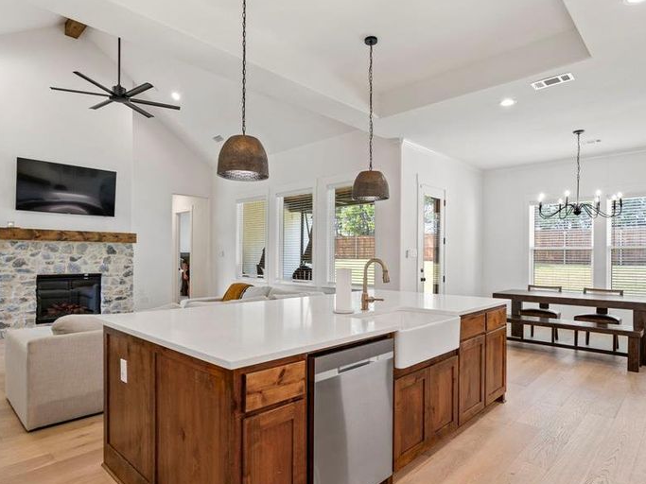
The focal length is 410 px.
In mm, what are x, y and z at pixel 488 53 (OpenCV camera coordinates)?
(1485, -1691, 3680)

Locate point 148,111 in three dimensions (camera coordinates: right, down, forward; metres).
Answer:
(-3.35, -2.50, 7.97)

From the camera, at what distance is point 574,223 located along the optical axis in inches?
258

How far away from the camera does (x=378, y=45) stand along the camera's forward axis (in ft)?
11.9

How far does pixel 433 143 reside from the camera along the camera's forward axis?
5.73 meters

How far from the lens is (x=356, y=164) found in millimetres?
5930

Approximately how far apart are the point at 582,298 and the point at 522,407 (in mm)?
2233

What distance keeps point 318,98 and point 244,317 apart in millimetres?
2563

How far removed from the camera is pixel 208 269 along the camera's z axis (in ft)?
29.1

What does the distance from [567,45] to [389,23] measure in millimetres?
1443

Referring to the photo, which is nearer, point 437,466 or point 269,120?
point 437,466

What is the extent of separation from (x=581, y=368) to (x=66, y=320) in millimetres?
5000

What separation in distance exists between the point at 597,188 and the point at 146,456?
6.90 metres

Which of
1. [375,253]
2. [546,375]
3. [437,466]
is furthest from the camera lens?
[375,253]

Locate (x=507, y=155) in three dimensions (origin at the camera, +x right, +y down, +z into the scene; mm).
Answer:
(2901, -1359, 6412)

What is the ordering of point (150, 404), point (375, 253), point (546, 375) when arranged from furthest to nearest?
point (375, 253), point (546, 375), point (150, 404)

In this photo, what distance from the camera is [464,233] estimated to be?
23.0 ft

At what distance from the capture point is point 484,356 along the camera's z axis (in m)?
3.11

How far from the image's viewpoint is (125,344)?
2.17m

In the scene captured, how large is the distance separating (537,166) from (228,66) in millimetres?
5616

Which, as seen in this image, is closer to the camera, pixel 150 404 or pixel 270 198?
pixel 150 404

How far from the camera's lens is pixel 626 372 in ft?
13.9

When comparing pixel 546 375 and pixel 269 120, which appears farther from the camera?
pixel 269 120
